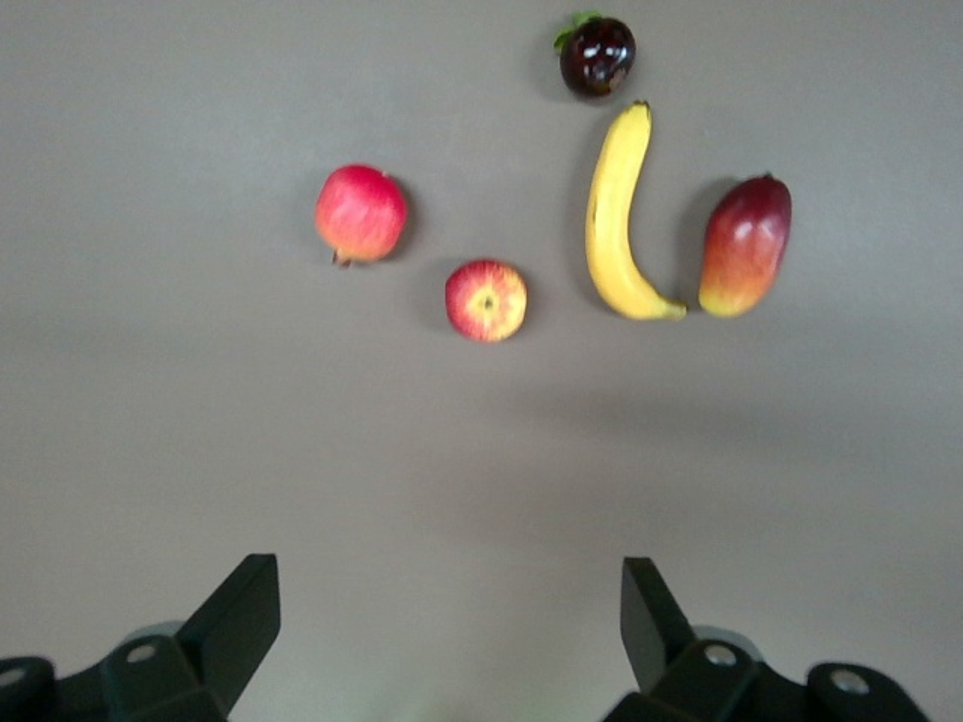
Coming at the red-yellow fruit at pixel <747, 232> from the side opposite the apple at pixel <486, 294>: is that the right or left in the camera image?
Right.

If x increases rightward in the image, is the image x of the apple at pixel <486, 294> minus the image x of the red-yellow fruit at pixel <747, 232> positive or negative?
Negative.

